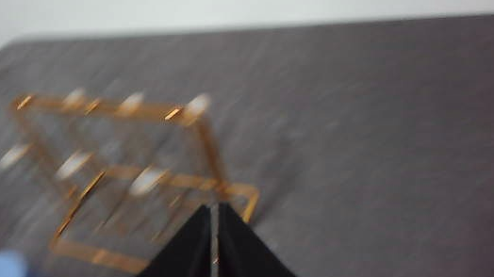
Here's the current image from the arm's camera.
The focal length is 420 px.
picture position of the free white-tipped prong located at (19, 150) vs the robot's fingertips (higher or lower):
higher
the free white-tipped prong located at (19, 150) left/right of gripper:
left
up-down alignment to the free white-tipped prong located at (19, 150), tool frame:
down by 11 cm
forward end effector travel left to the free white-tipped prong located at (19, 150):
28 cm
